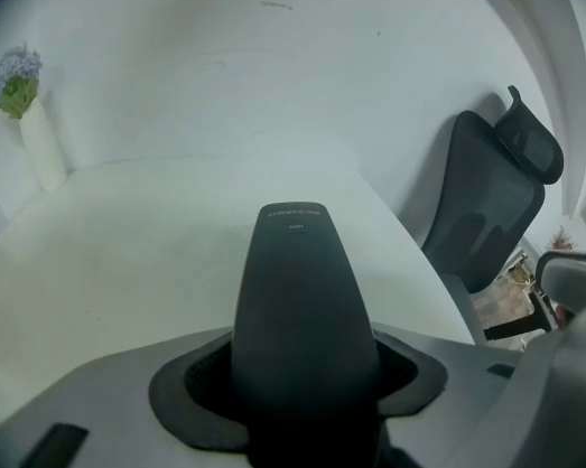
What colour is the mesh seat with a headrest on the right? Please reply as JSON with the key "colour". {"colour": "black"}
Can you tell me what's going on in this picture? A wide-angle view looks past a dark, tapered piece of equipment onto a mostly bare white table, with a white vase of bluish flowers on the left and a black office chair on the right.
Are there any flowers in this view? Yes, there are some flowers in a vase at the left.
Guess how far the spot at 284,241 is from the lens. Use centimeters. Reply in plain English. About 10.2 cm.
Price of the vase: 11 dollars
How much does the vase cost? The vase costs 11 dollars.
